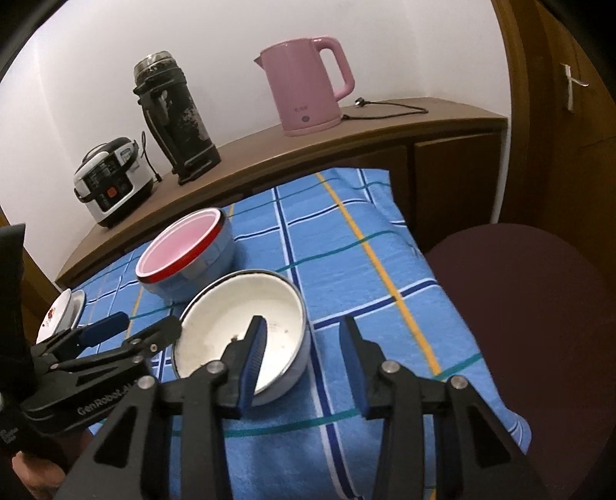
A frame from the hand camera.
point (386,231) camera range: 9.5 inches
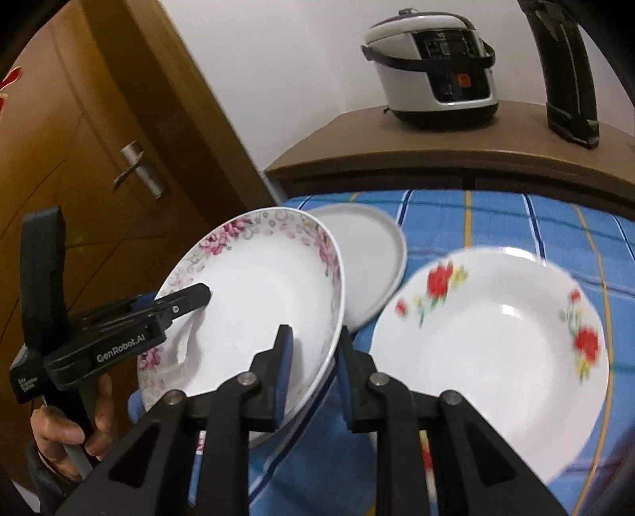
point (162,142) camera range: 16.0 inches
